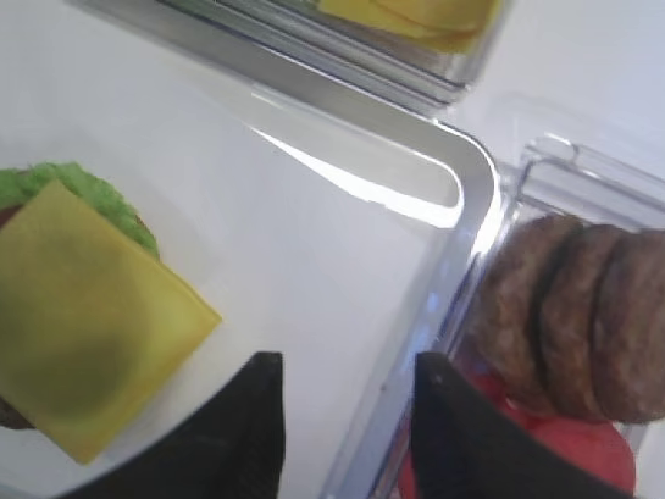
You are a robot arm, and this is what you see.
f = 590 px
<question>Is the target, the patty at (654, 301), left or right of where the fingers are?</question>
<answer>right</answer>
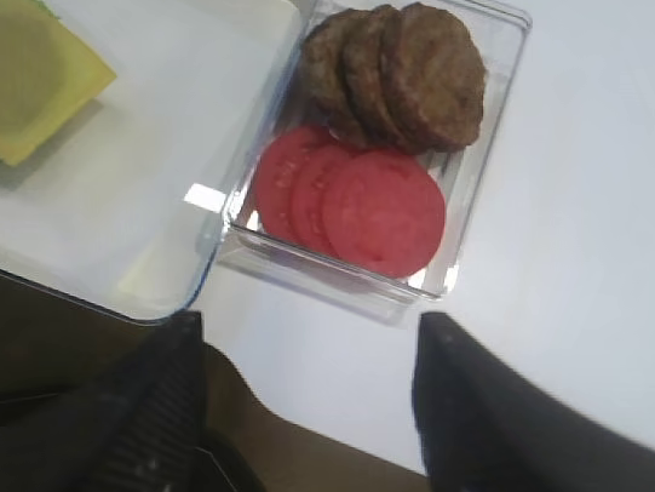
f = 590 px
<question>Is the target, the patty at (432, 69), left or right of where the fingers are?</question>
<answer>right</answer>
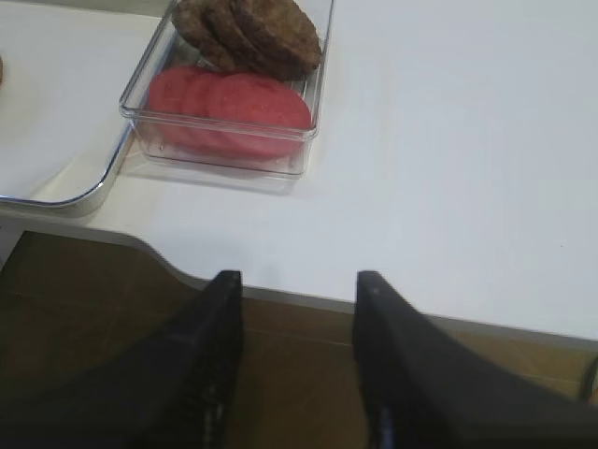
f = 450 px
<question>Is the target, the patty at (278, 28), left or right of where the fingers are?</question>
<answer>left</answer>
